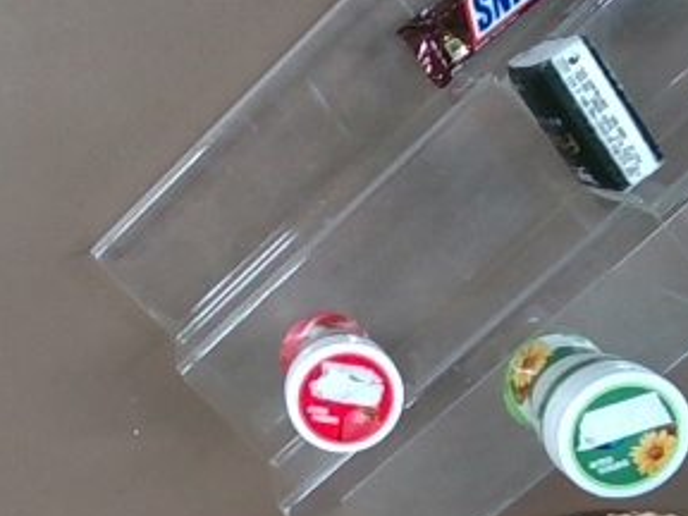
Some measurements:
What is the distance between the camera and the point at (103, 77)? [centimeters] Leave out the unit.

56.4

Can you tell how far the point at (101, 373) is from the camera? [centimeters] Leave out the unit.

59.2

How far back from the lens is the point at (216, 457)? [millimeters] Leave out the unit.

610

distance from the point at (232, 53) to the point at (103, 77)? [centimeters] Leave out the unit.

7.8

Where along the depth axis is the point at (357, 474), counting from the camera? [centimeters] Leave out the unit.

59.7

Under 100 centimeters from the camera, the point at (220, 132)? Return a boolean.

True

